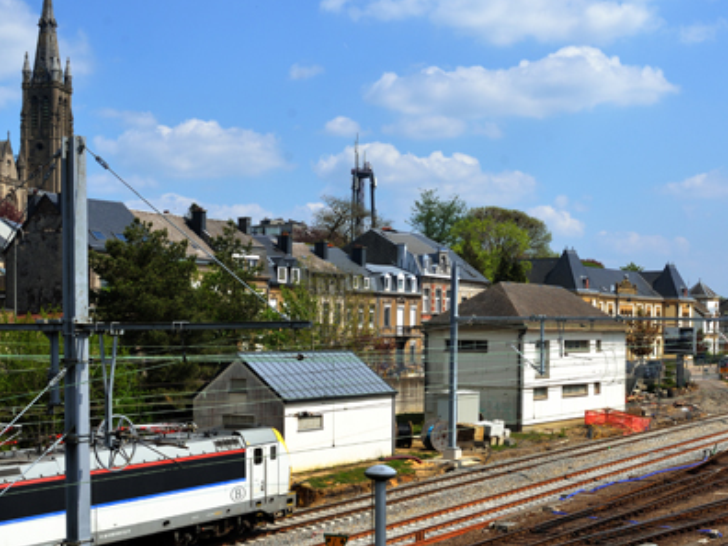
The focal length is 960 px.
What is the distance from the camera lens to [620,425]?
161 ft

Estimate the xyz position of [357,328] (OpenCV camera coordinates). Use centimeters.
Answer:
(-37, 319, 5493)

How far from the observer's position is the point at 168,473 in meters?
22.2

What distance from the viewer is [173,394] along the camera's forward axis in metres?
36.8

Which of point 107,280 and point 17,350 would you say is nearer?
point 17,350

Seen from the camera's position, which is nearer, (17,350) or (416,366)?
(17,350)

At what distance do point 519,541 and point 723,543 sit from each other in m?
5.14

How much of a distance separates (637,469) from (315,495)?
1325 cm

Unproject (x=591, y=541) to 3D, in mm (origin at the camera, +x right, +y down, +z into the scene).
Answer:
(5829, 6884, 24264)

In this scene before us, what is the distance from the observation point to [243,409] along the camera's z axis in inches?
1358

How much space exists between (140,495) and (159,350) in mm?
18575

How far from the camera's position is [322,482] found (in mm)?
32905

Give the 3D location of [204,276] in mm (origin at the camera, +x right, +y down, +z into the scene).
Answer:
(-7335, 212, 44497)

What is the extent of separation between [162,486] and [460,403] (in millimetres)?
23183

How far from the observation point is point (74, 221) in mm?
12573

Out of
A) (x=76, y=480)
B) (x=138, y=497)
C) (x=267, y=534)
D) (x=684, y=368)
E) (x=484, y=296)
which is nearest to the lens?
(x=76, y=480)

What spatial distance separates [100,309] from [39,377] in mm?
10089

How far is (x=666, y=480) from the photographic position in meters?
33.3

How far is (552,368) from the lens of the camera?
160 ft

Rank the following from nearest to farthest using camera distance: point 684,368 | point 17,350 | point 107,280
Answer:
point 17,350
point 107,280
point 684,368

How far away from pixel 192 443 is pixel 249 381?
435 inches

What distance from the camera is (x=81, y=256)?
41.9 ft

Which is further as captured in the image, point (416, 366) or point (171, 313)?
point (416, 366)
